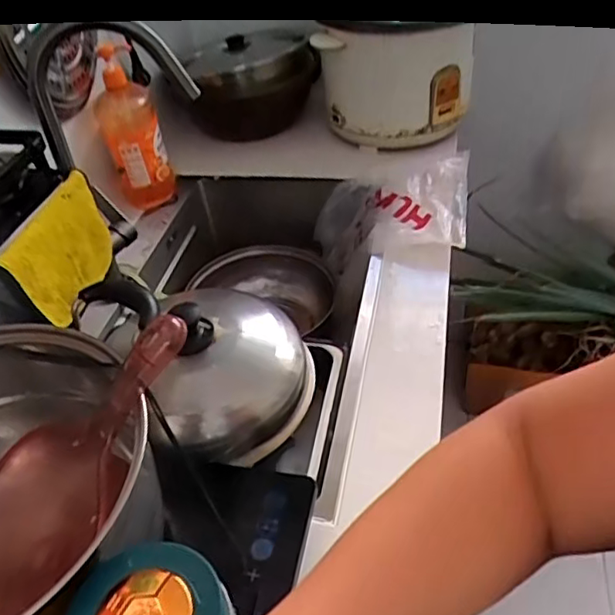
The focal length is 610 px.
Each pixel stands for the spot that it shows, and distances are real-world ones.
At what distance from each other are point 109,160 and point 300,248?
37.7cm

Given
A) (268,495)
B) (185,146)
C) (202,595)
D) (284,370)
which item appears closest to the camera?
(202,595)

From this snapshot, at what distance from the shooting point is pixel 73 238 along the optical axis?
704mm

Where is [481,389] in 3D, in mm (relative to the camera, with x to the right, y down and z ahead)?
(459, 215, 1603)

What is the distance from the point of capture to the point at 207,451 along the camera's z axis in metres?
0.67

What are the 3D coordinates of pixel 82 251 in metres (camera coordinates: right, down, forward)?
(-0.267, -0.066, 0.722)

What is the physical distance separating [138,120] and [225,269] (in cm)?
30.9

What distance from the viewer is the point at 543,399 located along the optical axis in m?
0.33

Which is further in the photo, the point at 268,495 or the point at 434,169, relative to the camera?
the point at 434,169

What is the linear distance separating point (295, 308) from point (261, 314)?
43.1 cm

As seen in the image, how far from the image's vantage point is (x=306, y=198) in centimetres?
113.1

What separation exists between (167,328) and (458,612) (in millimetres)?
279

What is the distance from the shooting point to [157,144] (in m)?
1.05

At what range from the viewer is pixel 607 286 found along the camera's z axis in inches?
57.84

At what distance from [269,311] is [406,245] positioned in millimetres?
261

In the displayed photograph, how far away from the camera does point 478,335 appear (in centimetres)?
172.7

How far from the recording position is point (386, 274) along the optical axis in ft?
2.98

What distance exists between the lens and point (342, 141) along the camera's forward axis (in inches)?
47.11

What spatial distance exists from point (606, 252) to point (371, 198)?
775 mm

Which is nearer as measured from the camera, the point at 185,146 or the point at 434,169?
the point at 434,169

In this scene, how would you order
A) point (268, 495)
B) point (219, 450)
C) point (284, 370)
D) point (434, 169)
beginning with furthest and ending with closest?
point (434, 169)
point (284, 370)
point (219, 450)
point (268, 495)

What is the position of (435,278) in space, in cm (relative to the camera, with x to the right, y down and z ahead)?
(18.8, -4.3, 89.5)
